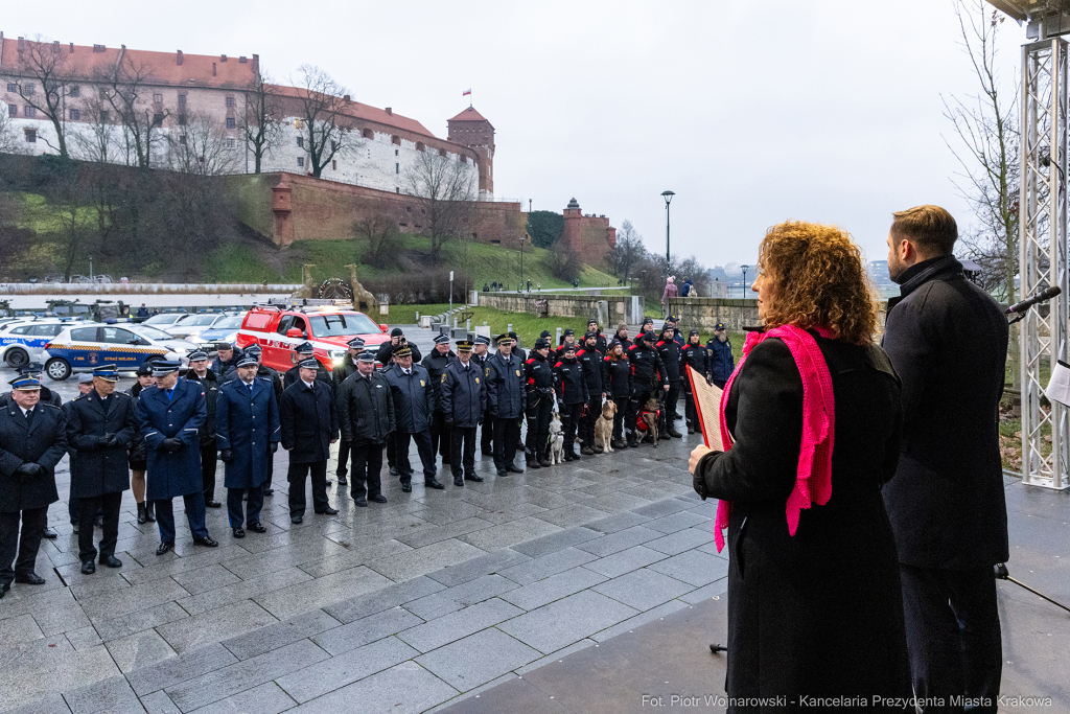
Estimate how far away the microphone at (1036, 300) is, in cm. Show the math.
Edge pixels: (1007, 313), (1059, 287)
Real size across the view ≈ 33.8 cm
Apparent size = √((1059 - 1007)² + (313 - 287)²) = 58 px
Focal length ≈ 760 px
Depth = focal length × real size / apparent size = 760 × 33.8 / 58 = 442.9 cm
